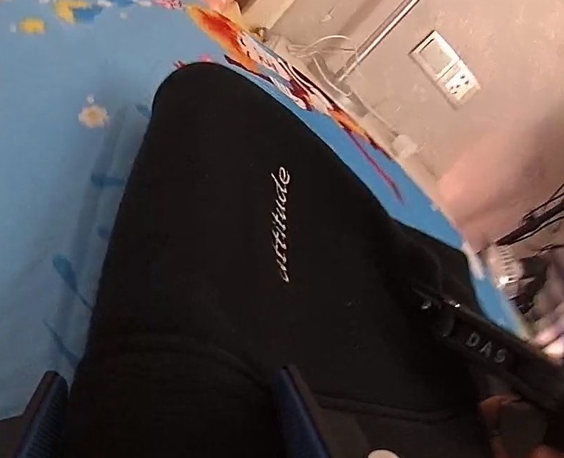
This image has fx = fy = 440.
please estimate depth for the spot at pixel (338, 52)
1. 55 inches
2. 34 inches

2

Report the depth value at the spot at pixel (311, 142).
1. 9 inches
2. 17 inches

1

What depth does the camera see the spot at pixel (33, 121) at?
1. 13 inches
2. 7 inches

2

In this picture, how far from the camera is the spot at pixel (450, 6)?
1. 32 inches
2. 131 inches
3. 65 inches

1

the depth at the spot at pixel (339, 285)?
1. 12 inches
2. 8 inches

2

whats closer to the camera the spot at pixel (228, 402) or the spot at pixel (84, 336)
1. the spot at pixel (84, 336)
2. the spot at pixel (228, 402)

2

